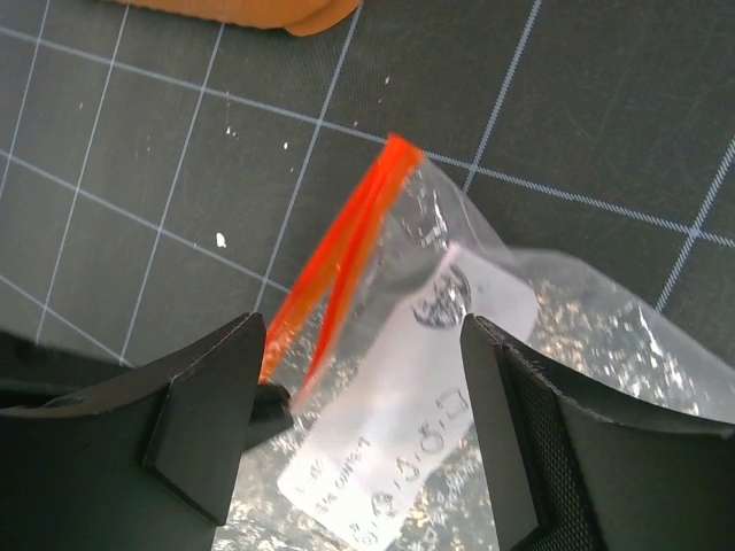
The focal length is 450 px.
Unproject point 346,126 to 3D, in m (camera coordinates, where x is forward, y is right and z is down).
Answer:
(0.277, -0.014, -0.091)

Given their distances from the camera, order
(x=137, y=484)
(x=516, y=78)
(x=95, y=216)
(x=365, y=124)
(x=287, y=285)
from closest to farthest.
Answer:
(x=137, y=484)
(x=516, y=78)
(x=365, y=124)
(x=287, y=285)
(x=95, y=216)

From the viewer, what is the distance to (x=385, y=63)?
267 mm

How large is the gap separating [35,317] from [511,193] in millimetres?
412

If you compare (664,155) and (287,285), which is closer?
(664,155)

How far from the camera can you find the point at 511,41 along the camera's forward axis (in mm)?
239

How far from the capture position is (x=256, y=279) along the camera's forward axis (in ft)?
0.989

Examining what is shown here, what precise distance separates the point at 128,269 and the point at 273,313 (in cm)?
14.1

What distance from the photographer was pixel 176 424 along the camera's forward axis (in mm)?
86

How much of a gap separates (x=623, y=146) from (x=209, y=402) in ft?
0.715

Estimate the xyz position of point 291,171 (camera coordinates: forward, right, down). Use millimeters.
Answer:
(292, -51, -67)

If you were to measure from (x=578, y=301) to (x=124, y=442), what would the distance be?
0.691 feet

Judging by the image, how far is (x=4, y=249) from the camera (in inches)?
16.32

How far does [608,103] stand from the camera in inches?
8.67

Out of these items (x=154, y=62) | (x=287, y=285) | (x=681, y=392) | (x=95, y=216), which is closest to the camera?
(x=681, y=392)

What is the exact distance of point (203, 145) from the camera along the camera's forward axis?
0.321 m

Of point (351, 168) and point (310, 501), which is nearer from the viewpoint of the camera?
point (310, 501)

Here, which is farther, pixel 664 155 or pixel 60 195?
pixel 60 195

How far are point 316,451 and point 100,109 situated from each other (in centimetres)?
34.3

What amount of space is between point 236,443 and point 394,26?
0.811 feet

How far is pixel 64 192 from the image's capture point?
1.253ft

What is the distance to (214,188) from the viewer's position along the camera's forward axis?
317 millimetres

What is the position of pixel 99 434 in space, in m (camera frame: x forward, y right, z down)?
(0.064, -0.039, 0.023)
